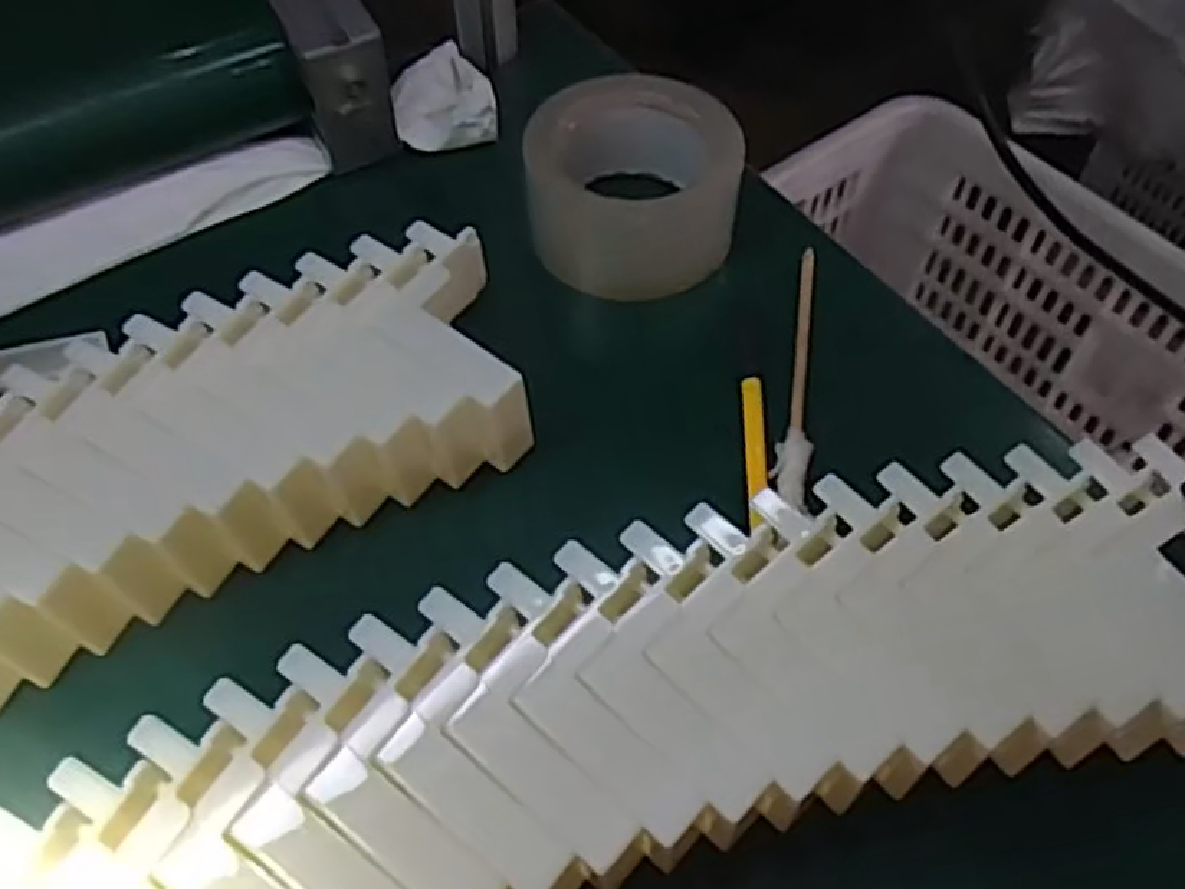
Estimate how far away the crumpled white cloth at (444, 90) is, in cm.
58.8
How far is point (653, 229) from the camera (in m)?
0.502
